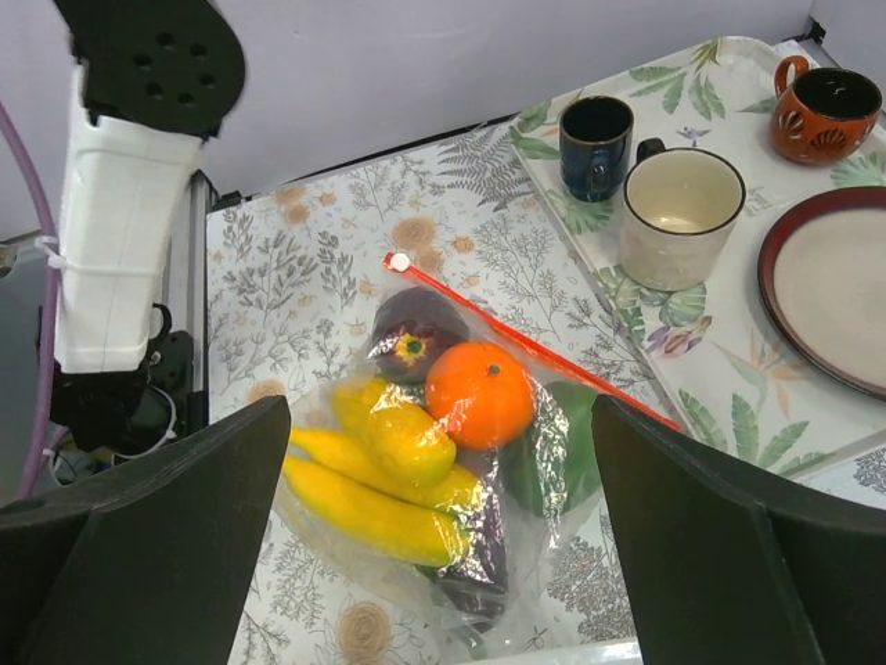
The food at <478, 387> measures 7 cm across.
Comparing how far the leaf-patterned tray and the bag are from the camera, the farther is the leaf-patterned tray.
